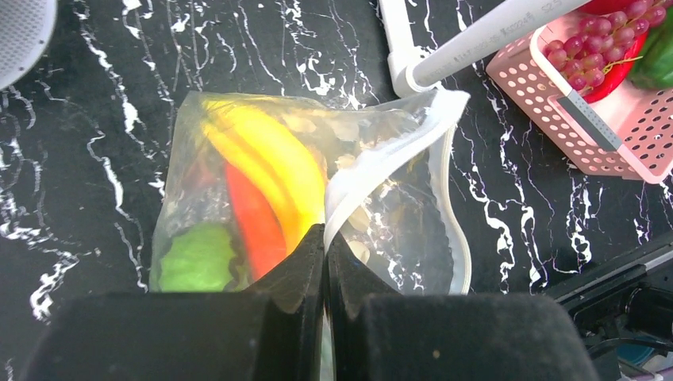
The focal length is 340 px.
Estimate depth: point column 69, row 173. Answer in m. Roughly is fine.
I'd say 0.32 m.
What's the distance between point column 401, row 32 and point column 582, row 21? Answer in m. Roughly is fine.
Close to 0.23 m.
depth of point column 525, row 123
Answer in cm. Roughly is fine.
The camera is 41 cm from point column 525, row 123.
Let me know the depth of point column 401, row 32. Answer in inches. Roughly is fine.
About 14 in from the camera.
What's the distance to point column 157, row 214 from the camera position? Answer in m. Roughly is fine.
About 0.33 m.
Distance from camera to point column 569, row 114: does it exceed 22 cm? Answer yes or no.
yes
